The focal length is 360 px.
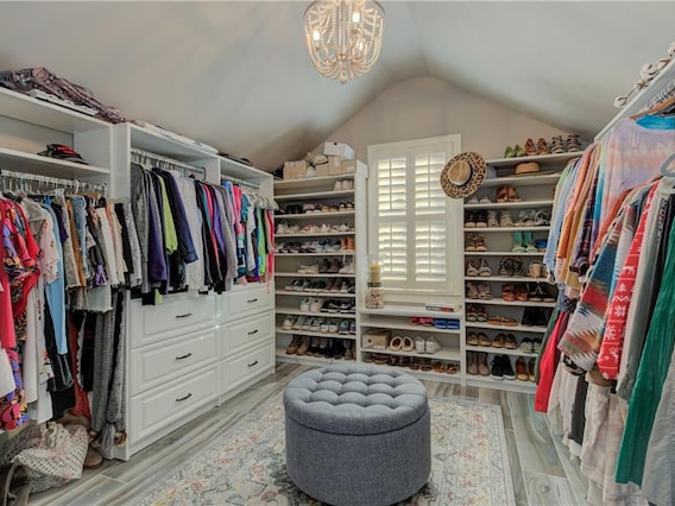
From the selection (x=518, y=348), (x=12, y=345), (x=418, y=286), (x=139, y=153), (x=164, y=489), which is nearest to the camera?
(x=12, y=345)

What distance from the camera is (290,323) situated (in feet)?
12.7

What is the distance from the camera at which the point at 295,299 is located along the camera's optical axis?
13.5ft

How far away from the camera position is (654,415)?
850 mm

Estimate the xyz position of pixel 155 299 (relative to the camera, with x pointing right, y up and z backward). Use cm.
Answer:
(-108, -28, -213)

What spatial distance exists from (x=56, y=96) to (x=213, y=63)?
0.98 meters

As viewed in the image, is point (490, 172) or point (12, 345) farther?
point (490, 172)

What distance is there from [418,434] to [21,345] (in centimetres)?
181

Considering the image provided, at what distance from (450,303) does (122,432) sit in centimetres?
274

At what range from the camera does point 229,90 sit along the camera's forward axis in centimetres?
271

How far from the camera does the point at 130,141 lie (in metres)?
2.11

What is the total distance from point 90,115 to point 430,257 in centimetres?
296

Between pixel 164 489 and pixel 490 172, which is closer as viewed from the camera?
pixel 164 489

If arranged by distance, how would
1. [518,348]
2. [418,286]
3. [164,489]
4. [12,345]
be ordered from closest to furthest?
[12,345] < [164,489] < [518,348] < [418,286]

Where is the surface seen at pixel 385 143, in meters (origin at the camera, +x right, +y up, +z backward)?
(0.52, 1.17, -3.83)

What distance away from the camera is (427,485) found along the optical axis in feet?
5.97

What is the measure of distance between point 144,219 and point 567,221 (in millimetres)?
2160

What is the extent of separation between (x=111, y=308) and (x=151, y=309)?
0.31m

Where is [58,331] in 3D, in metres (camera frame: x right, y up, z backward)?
(-1.28, -0.36, -1.64)

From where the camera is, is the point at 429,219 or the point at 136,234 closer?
the point at 136,234

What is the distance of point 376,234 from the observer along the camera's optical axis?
3.85 meters

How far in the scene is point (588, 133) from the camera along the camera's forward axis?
118 inches

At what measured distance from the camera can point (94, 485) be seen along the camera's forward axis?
6.08ft
